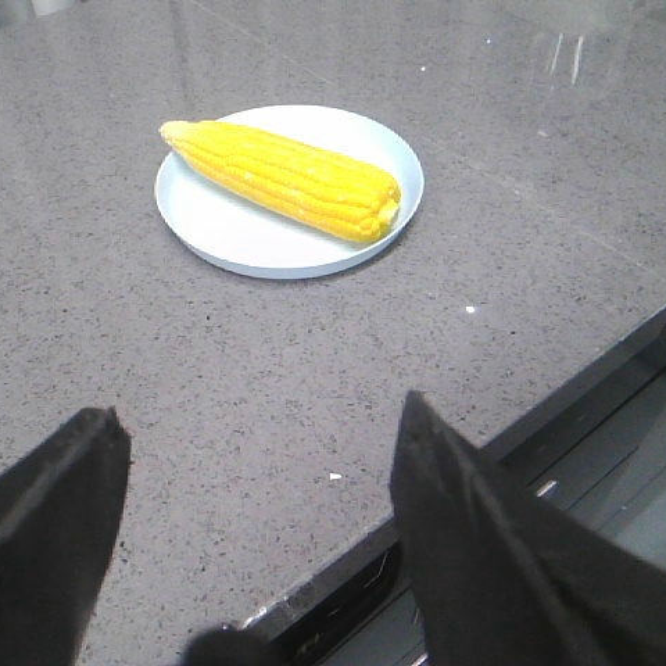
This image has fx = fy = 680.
The corn has a depth from the camera of 42.2 centimeters.
The span of the corn from edge to edge is 4.6 centimeters.
The distance between the lens and the plate is 45.0 centimeters.
